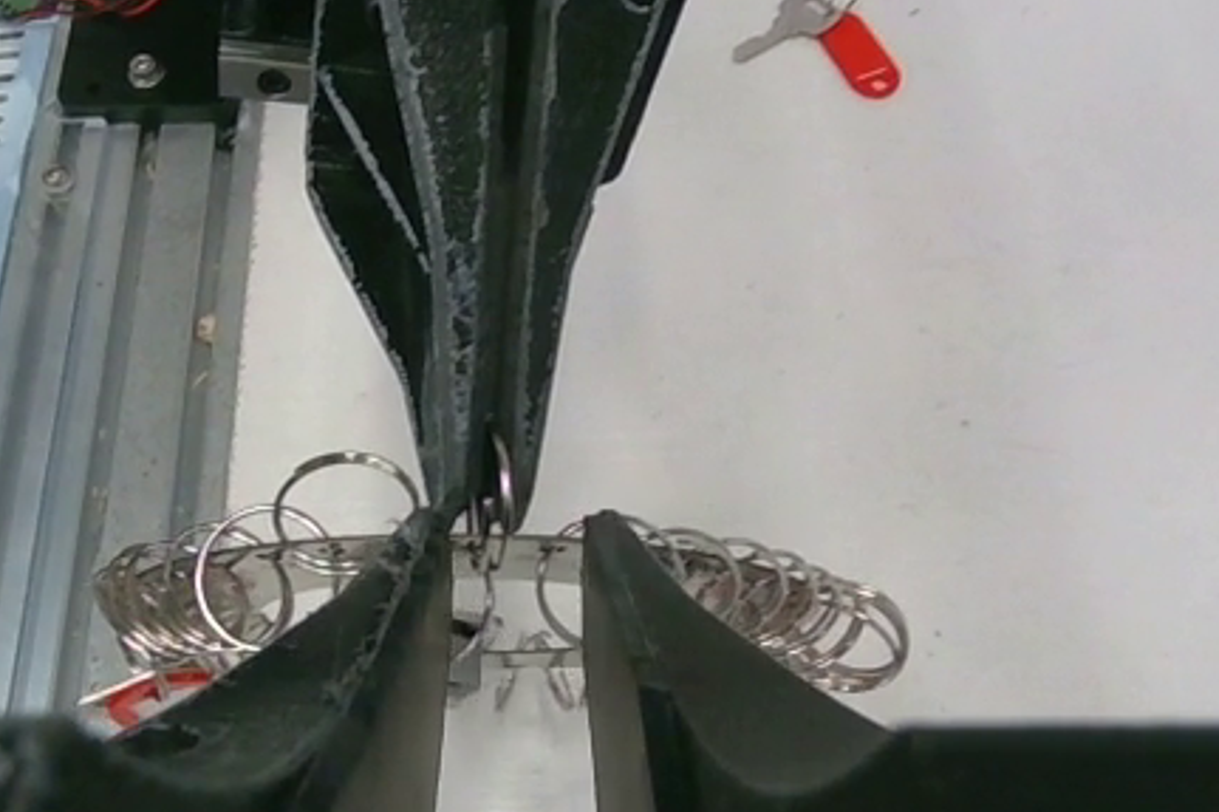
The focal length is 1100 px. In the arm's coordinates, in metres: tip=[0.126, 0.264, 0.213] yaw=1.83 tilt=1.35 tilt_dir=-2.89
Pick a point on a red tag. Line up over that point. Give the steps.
Red tag: at (852, 43)
Going straight down, the gripper lands at: (507, 764)
Error right in the image ≈ 0.141 m
Error up in the image ≈ 0.287 m
Image right, in the arm's axes = (cos(yaw), sin(yaw)) = (cos(1.83), sin(1.83)) = (-0.256, 0.967)
Image up, in the arm's axes = (-sin(yaw), cos(yaw)) = (-0.967, -0.256)
Move = error right × image right + error up × image up = 0.141 × (-0.256, 0.967) + 0.287 × (-0.967, -0.256) = (-0.314, 0.063) m
Goal = tip + move = (0.126, 0.264) + (-0.314, 0.063) = (-0.188, 0.327) m
Distance to move = √((-0.314)² + 0.063²) = 0.320 m
Lined up already (within 0.02 m)? 0.320 ≥ 0.02, so no
